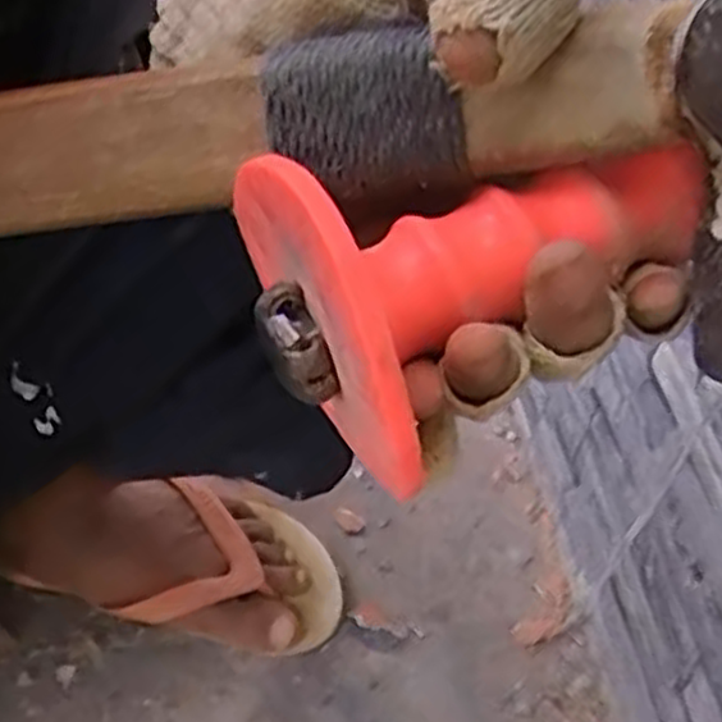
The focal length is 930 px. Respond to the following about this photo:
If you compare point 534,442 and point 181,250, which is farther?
point 534,442

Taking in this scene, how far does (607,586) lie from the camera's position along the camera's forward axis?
1.870ft

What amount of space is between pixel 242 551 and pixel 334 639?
8.1 centimetres

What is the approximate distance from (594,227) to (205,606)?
0.403 m

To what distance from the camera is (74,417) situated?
1.127 ft

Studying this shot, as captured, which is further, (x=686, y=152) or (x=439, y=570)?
(x=439, y=570)

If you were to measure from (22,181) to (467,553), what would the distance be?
45.3 cm

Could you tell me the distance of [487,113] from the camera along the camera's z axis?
19.1 centimetres

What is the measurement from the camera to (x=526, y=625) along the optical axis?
0.598 metres

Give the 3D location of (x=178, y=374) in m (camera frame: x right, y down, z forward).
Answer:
(-0.065, 0.005, 0.325)

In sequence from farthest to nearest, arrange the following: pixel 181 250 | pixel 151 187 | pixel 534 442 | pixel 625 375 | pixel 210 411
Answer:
pixel 534 442
pixel 625 375
pixel 210 411
pixel 181 250
pixel 151 187

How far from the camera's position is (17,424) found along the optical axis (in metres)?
0.349

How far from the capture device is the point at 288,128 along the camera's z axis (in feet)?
0.668

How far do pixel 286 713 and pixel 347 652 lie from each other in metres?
0.053

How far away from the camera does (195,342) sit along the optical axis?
1.028 feet

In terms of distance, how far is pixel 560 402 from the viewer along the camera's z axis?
617 millimetres

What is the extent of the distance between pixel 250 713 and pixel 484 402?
1.315 ft

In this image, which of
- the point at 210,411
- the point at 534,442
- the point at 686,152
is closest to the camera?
the point at 686,152

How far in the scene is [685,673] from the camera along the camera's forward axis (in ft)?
1.587

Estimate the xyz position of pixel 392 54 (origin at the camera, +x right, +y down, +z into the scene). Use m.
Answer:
(0.006, -0.064, 0.192)

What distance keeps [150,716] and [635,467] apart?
1.008 ft

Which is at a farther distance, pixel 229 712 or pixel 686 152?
pixel 229 712

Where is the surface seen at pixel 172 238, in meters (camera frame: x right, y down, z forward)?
(-0.060, -0.039, 0.290)
